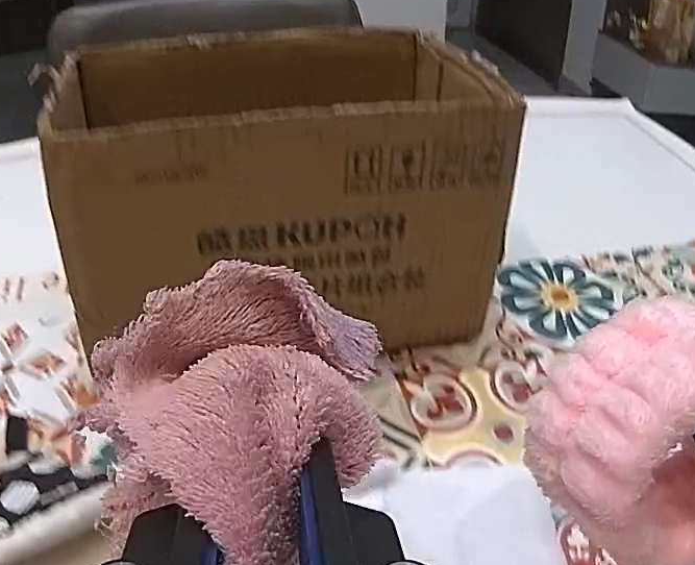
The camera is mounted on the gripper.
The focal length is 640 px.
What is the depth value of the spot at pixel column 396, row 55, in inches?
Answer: 16.5 in
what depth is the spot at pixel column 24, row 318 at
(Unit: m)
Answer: 0.387 m
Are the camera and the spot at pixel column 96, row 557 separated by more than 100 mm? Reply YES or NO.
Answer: YES
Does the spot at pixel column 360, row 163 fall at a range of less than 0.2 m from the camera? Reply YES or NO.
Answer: NO
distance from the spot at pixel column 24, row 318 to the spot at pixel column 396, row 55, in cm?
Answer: 30.8 cm
